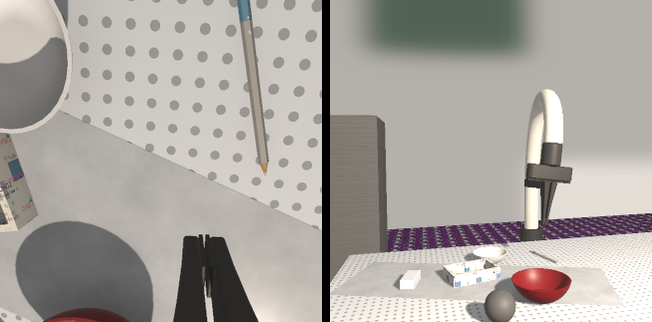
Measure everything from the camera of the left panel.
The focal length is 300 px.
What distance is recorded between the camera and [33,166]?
0.827 ft

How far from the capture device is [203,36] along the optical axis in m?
0.200

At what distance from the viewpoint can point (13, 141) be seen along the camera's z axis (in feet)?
0.817

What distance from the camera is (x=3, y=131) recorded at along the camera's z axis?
21.4 cm

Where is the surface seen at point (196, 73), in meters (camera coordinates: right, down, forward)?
(0.025, -0.059, 0.207)

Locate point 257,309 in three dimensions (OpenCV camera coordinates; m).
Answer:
(0.086, 0.132, 0.251)

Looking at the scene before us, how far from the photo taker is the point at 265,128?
0.208 meters

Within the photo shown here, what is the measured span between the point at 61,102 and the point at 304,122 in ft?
0.535

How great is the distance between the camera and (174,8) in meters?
0.199

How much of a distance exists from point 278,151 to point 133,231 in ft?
0.437

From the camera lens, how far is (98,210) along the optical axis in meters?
0.253

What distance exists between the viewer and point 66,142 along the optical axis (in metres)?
0.240

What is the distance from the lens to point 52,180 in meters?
0.252

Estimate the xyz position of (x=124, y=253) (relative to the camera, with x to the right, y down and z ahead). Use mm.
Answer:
(-33, 83, 260)
